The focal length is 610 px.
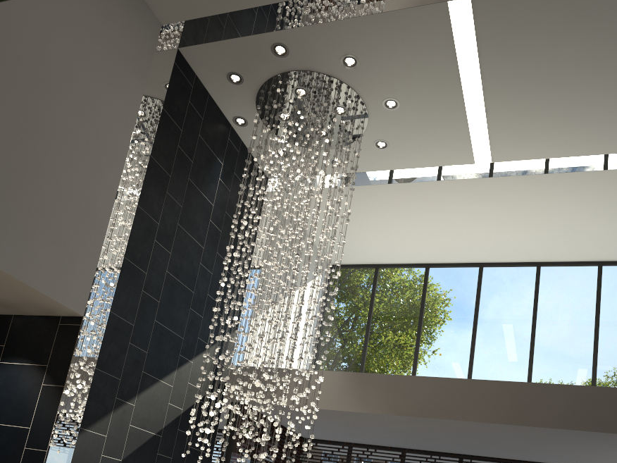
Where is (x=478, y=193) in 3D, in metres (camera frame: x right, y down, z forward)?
(2.23, -0.47, 8.34)

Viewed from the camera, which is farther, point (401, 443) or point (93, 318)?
point (401, 443)

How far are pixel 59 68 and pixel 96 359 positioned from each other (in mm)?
2412

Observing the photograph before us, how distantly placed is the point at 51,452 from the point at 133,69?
3.65 m

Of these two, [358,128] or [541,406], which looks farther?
[358,128]

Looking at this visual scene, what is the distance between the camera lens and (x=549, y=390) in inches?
252

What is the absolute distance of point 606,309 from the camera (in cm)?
891

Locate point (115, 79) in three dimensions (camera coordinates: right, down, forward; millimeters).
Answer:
(-1758, -1331, 6052)

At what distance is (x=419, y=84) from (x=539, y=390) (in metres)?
3.49

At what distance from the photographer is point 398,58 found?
6.63 m

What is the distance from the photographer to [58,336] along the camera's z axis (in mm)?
5333

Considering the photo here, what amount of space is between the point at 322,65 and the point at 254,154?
191 cm

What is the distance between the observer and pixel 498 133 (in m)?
7.30

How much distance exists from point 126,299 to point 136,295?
166 millimetres

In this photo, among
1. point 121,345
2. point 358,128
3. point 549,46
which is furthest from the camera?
point 358,128

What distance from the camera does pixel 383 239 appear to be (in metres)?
9.83

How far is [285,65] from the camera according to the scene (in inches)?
275

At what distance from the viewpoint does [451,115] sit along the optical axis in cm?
719

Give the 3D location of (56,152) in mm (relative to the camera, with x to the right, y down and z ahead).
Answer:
(-2054, -615, 5280)

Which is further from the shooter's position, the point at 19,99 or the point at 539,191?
the point at 539,191

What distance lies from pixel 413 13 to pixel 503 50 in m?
0.94

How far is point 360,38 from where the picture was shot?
6.49 m

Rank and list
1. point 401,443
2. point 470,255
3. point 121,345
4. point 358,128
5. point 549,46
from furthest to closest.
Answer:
point 470,255, point 401,443, point 358,128, point 549,46, point 121,345
